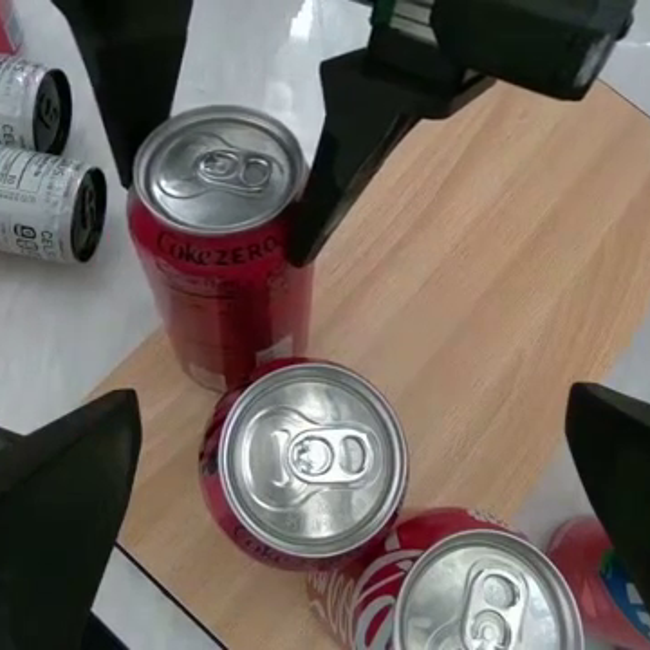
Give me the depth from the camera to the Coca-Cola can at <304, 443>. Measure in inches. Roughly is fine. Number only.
7
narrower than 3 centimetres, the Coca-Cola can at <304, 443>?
no
